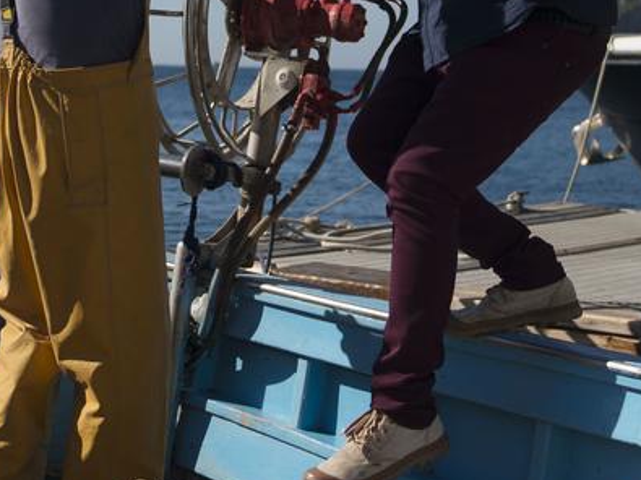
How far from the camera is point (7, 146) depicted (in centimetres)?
370

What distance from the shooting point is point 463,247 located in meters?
3.68

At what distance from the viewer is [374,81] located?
4.09m

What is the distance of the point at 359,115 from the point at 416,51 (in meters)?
0.23

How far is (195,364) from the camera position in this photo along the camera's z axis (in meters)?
4.48

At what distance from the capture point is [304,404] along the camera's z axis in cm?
412

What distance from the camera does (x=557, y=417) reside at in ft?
10.9

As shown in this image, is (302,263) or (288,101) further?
(302,263)

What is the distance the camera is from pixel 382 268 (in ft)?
16.8

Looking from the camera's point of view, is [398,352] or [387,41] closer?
[398,352]

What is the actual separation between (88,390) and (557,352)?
4.04 feet

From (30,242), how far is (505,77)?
1.36 m

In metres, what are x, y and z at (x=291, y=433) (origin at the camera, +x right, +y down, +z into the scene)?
(-0.08, 0.56, 4.09)

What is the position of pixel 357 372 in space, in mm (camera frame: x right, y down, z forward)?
(110, 377, 4009)

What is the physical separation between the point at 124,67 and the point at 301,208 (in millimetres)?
24090

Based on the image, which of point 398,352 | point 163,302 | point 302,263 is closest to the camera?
point 398,352

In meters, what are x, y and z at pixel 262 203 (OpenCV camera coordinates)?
(-0.18, -0.12, 4.36)

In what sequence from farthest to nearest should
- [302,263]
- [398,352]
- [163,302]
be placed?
[302,263], [163,302], [398,352]

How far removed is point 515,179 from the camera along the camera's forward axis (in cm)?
3813

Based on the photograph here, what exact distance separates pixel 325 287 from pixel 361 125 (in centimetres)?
117

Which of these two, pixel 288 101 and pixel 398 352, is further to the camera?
pixel 288 101

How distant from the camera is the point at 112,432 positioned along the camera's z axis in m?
3.72

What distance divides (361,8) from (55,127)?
3.24ft
